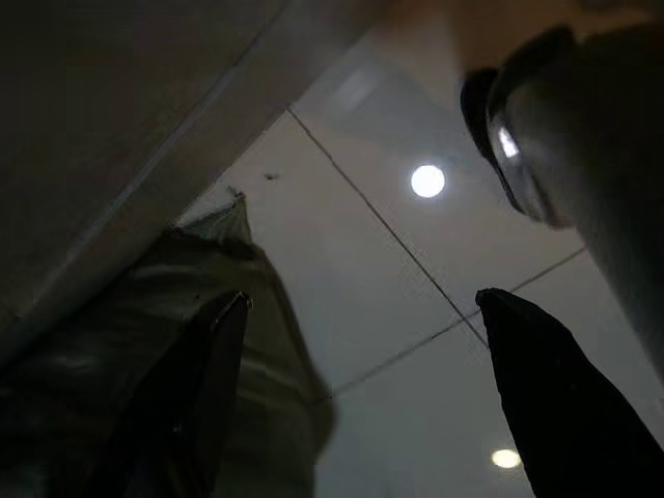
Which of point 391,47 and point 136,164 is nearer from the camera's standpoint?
point 136,164

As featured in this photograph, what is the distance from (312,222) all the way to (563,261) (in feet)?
1.218

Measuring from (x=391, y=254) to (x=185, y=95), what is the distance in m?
0.435

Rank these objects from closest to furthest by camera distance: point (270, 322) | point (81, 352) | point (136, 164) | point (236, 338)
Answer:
point (236, 338) → point (136, 164) → point (81, 352) → point (270, 322)

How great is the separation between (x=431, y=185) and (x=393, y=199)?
56 mm

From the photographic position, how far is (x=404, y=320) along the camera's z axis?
26.62 inches

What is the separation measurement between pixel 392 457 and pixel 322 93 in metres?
0.665

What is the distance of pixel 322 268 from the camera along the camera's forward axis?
66.2cm

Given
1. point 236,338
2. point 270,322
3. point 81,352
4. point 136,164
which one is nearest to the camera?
point 236,338

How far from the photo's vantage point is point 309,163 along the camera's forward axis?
60.2 cm

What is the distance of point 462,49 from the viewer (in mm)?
520

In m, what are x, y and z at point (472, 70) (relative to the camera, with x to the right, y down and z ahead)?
(0.175, -0.221, 0.526)

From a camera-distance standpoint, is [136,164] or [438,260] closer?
[136,164]

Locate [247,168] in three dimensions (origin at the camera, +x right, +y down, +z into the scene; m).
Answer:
(-0.127, -0.113, 0.620)

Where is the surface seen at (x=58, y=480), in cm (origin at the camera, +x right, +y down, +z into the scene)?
(-25.4, 21.8, 38.6)

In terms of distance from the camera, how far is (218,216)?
25.52 inches

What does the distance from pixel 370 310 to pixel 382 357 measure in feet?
0.305

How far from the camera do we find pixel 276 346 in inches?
24.42

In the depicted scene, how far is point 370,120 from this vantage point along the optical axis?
568 millimetres

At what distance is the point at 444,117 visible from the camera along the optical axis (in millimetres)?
553

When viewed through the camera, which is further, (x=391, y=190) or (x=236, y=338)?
(x=391, y=190)

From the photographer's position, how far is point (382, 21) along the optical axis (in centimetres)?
52.2

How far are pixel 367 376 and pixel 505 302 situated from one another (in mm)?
667
